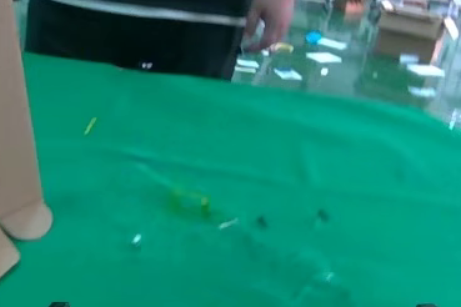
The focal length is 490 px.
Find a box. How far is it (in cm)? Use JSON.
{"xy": [410, 31], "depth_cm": 393.4}
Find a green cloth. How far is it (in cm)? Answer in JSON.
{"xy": [360, 210], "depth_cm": 50.0}
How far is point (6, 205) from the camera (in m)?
0.415
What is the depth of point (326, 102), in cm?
78.0
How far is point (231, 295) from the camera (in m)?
0.367
